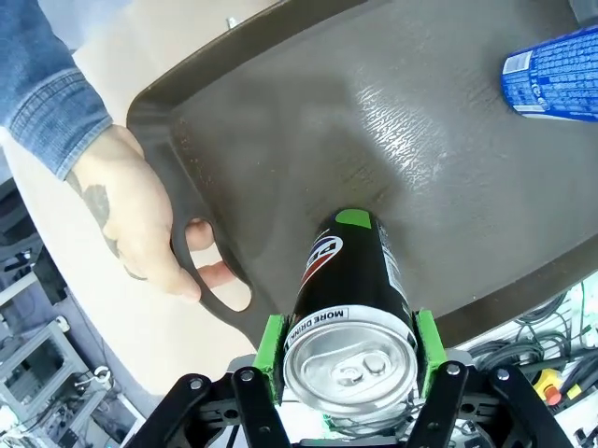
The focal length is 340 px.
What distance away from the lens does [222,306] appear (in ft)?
0.845

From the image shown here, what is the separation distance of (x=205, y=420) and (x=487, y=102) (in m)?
0.255

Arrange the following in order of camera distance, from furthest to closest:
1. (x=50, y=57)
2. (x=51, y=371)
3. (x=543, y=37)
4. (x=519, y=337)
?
1. (x=51, y=371)
2. (x=519, y=337)
3. (x=543, y=37)
4. (x=50, y=57)

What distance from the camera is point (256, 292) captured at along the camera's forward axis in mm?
288

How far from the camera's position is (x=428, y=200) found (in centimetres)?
24.1

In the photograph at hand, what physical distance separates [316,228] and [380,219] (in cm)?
5.0

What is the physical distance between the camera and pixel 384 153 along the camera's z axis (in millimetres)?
235

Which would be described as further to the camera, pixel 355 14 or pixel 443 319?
pixel 443 319

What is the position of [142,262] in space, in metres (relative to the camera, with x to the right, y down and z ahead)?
(-0.097, 0.022, 0.196)

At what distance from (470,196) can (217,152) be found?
0.197 m

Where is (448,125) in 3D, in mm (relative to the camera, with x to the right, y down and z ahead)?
(108, -74, 220)

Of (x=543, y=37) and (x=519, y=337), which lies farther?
(x=519, y=337)

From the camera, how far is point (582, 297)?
543 mm

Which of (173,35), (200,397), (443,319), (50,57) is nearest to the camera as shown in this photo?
(200,397)

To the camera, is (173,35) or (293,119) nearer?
(293,119)

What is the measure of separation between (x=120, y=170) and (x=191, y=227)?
8.4 cm

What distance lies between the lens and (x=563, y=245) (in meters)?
0.231

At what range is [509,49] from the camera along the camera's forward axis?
191mm

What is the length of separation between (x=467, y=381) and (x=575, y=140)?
235mm

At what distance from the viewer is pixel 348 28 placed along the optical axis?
0.209 metres

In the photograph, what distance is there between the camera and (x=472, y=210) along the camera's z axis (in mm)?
237

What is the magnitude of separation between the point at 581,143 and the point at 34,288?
2.581 meters

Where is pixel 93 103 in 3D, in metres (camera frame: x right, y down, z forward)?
(-0.136, -0.083, 0.186)
